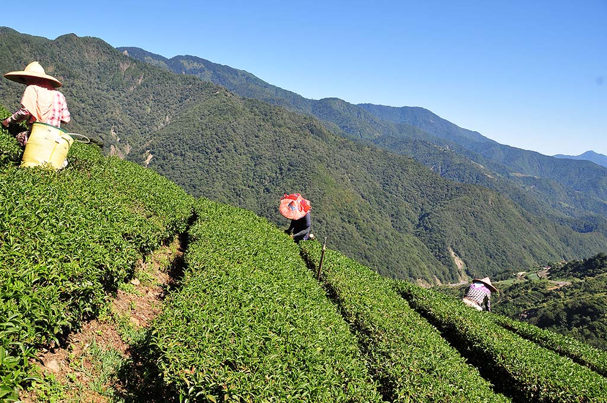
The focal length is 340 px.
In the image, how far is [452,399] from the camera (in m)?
5.27

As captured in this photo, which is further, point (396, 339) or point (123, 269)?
point (396, 339)

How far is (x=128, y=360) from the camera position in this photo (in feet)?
14.6

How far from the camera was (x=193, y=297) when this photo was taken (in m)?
4.66

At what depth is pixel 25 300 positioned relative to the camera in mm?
2783

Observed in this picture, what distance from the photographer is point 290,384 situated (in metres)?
3.69

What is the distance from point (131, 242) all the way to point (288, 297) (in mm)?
2698

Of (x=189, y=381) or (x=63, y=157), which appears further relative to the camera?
(x=63, y=157)

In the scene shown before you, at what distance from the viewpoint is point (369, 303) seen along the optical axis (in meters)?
8.29

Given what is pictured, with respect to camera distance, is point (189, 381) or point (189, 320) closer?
point (189, 381)

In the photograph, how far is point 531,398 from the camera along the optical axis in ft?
24.1

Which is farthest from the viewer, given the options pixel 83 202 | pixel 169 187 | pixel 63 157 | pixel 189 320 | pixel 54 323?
pixel 169 187

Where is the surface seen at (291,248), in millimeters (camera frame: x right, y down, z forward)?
(-371, 1511, 10992)

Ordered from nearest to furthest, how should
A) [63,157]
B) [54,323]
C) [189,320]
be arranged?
[54,323] → [189,320] → [63,157]

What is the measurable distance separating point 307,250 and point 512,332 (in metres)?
7.17

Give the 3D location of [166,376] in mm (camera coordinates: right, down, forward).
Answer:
(-1344, 1724, 3373)

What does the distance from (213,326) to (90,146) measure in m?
8.10

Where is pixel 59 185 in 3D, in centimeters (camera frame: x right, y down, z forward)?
(-384, -26, 539)

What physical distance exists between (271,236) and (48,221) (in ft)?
22.3

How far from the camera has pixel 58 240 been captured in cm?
381

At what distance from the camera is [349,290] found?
349 inches

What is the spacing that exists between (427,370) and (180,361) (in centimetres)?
438

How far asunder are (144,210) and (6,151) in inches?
103
